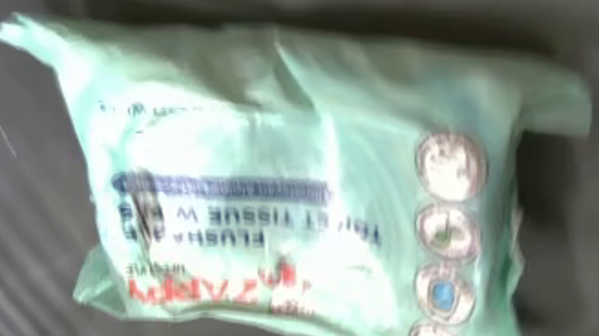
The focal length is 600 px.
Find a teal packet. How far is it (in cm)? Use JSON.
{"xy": [302, 152], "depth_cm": 12.1}
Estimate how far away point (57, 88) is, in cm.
15.3
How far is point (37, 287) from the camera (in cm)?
18.8
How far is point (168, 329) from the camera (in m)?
0.185
